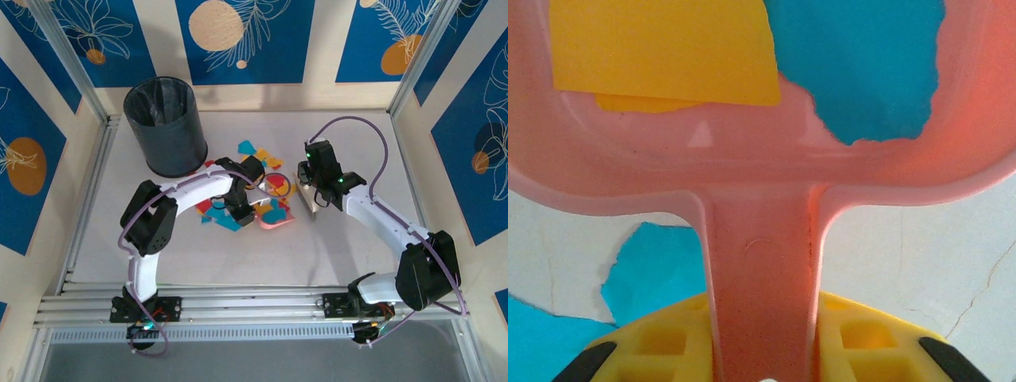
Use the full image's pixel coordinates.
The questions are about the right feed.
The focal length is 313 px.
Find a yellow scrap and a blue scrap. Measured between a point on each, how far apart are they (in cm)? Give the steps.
Yellow scrap: at (667, 48), depth: about 8.9 cm
Blue scrap: at (865, 63), depth: about 9.4 cm
Difference in the image plane: about 5.9 cm
Depth difference = 9.4 - 8.9 = 0.5 cm
Straight-line distance = sqrt(difference in the image plane^2 + depth difference^2) = sqrt(5.9^2 + 0.5^2) = 5.9 cm
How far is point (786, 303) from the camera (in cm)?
6.8
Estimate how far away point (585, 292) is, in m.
0.126
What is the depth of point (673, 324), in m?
0.073
